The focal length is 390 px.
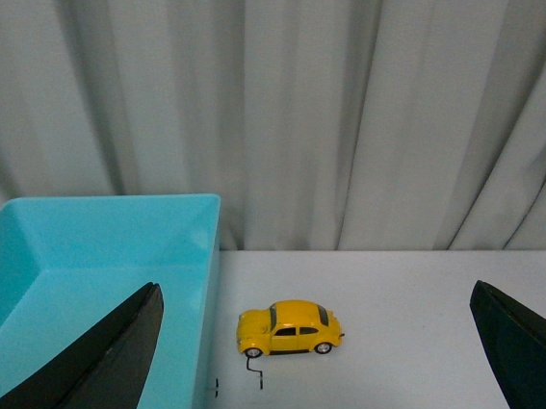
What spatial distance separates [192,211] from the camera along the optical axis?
447 mm

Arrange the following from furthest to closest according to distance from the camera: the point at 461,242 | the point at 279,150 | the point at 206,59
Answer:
the point at 461,242 → the point at 279,150 → the point at 206,59

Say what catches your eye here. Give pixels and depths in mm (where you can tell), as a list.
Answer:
- yellow beetle toy [290, 328]: 372 mm
- turquoise bin [84, 231]

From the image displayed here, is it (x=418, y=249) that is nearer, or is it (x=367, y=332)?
(x=367, y=332)

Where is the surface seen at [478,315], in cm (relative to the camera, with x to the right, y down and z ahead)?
(5.2, 2.8, 9.7)

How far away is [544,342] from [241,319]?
0.35 meters

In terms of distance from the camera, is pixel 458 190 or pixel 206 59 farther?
pixel 458 190

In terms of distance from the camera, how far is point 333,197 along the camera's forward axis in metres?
0.48

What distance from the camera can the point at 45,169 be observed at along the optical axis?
1.464ft

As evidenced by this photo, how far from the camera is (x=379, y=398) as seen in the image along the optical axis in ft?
1.16

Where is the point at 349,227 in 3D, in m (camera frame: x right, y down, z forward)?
(0.100, 0.030, 0.504)

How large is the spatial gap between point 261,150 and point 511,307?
14.44 inches

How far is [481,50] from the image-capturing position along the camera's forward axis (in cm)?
37.3

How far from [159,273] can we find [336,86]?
0.30m

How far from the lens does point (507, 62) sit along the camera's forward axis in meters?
0.40

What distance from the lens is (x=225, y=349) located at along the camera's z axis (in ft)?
1.28

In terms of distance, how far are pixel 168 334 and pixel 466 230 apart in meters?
0.40

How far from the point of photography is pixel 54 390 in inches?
2.52
